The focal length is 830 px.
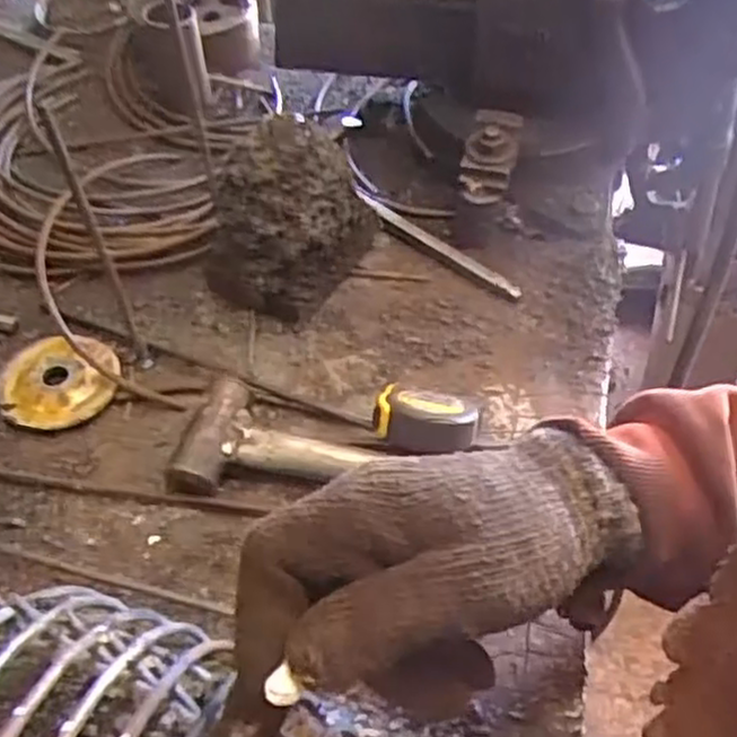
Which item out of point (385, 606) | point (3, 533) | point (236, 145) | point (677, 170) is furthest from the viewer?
point (677, 170)

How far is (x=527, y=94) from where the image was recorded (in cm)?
62.8

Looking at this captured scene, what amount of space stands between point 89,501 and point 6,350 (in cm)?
13.3

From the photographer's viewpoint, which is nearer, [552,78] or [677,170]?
[552,78]

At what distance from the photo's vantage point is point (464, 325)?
565mm

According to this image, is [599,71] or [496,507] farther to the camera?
[599,71]

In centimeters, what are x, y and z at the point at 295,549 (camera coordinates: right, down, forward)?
(-2.5, 6.3, 28.9)

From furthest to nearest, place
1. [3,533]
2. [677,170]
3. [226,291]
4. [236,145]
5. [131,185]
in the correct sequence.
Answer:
[677,170]
[131,185]
[226,291]
[236,145]
[3,533]

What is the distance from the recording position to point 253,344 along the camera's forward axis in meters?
0.558

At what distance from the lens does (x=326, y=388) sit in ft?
1.752

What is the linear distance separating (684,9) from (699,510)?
39.0 centimetres

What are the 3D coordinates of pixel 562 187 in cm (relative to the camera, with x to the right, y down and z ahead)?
(14.3, -13.2, 61.4)

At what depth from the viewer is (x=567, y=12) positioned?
55.2 cm

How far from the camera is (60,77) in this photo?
2.317 feet

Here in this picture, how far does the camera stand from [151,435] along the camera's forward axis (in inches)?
20.20

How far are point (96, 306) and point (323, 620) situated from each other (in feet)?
1.170

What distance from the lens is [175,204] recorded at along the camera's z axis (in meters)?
0.630

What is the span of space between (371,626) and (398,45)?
0.471 metres

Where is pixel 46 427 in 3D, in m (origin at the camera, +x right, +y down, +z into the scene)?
(-0.191, 0.035, 0.505)

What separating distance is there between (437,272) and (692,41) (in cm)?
23.6

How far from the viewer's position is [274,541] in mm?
289

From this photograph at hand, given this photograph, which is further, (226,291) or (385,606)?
(226,291)

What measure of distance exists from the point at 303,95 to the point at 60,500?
0.417 metres
